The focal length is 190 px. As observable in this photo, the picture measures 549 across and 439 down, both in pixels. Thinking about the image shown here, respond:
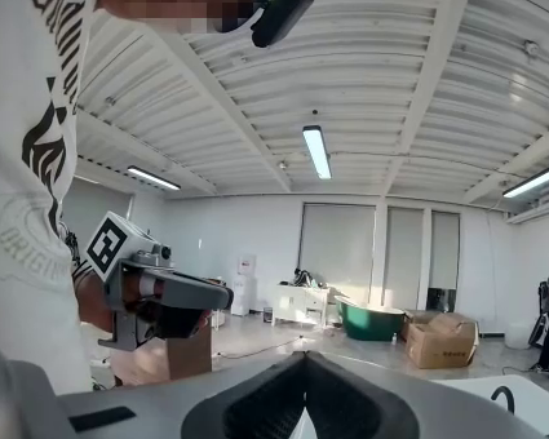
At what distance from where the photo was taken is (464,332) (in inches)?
58.27

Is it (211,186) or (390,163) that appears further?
(211,186)

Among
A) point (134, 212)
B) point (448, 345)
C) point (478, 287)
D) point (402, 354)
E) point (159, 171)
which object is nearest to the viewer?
point (448, 345)

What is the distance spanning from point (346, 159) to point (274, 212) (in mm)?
1973

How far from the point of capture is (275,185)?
4349 mm

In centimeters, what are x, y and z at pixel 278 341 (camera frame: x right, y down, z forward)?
(1.4, 185.1, 261.3)

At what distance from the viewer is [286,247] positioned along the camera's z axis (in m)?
4.112

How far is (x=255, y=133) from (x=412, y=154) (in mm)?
2242

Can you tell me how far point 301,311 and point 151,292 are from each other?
348.4cm

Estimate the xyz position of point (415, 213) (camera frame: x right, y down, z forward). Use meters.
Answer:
(2.859, -0.219, 3.411)

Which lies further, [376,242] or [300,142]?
[376,242]

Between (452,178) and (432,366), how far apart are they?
10.121 feet

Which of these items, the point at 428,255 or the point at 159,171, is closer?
the point at 428,255

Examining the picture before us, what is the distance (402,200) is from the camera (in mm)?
3510

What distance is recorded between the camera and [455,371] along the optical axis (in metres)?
1.325

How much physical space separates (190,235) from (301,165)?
132.31 inches

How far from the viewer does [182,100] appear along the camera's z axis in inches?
83.15

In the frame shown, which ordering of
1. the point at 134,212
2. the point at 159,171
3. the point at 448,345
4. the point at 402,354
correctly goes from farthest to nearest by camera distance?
the point at 134,212 → the point at 159,171 → the point at 402,354 → the point at 448,345

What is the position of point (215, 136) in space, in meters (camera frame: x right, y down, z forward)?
(-0.886, -1.239, 2.860)

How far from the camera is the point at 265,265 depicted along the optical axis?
416.5 cm

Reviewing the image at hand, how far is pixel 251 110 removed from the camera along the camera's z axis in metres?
2.262

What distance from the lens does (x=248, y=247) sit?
4.395 meters

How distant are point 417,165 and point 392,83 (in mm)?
1709
